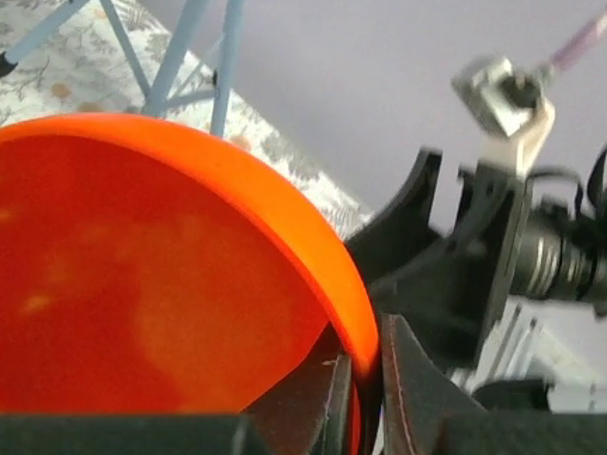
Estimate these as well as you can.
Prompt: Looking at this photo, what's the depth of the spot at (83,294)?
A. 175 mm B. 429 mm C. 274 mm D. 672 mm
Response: A

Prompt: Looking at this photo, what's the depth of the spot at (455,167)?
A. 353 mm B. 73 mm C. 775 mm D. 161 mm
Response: C

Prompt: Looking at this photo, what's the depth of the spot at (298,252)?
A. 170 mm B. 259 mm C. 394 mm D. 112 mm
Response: D

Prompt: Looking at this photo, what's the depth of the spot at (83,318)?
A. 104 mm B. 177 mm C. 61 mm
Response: B

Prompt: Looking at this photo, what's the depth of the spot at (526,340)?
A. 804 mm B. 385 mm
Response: A

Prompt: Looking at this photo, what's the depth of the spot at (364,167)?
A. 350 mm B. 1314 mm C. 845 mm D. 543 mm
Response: C

